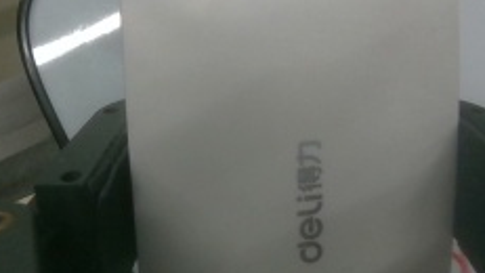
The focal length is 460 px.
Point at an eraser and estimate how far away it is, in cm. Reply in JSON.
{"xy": [284, 99], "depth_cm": 7.8}
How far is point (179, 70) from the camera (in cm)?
7.7
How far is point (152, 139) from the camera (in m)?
0.078
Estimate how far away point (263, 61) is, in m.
0.077
